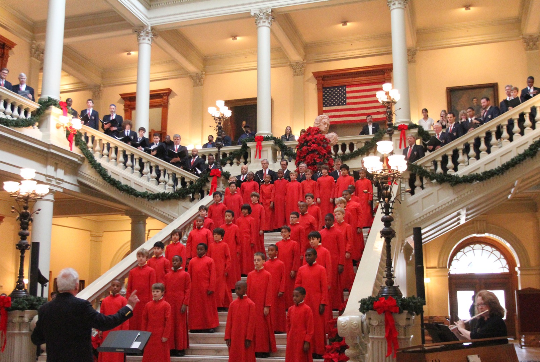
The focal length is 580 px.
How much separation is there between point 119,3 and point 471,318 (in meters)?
14.2

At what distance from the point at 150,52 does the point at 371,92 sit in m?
7.85

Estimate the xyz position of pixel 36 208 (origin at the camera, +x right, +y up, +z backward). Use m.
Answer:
(-5.47, -0.64, -13.59)

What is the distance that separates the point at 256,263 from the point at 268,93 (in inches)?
373

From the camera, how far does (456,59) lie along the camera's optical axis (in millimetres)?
20438

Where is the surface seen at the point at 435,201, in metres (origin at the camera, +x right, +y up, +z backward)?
(3.52, -0.44, -12.38)

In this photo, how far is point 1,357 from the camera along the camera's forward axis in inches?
340

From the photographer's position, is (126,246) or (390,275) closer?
(390,275)

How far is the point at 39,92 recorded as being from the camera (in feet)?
70.2

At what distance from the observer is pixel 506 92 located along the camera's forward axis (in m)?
13.5

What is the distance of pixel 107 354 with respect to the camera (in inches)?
337

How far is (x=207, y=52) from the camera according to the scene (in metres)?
22.8

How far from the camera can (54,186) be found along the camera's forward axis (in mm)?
13773

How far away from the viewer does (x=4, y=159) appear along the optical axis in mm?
12289

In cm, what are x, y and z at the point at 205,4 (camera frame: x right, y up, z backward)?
(-207, 564, -1853)

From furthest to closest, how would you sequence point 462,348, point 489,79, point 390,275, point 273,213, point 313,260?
point 489,79
point 273,213
point 313,260
point 390,275
point 462,348

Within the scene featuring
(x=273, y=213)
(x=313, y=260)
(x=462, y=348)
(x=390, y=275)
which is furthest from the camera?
(x=273, y=213)

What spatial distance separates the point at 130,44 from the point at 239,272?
13.4 meters

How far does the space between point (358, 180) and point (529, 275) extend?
347 inches

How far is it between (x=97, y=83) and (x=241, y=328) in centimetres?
1823

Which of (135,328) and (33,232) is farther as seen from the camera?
(33,232)

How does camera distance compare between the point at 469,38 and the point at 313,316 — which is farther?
the point at 469,38

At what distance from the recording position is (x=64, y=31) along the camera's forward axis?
772 inches
